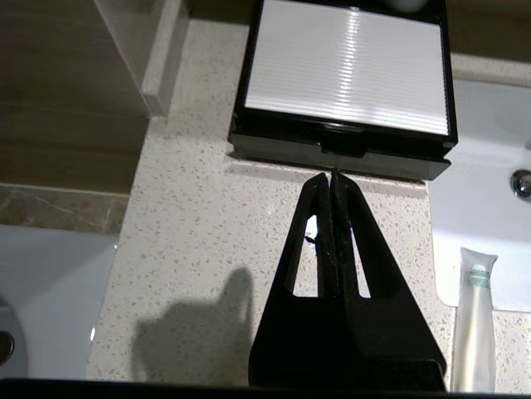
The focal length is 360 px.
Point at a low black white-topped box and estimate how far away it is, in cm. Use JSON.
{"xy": [345, 101], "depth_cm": 34.9}
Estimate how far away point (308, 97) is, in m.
0.346
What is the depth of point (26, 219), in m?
0.595
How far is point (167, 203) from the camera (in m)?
0.363
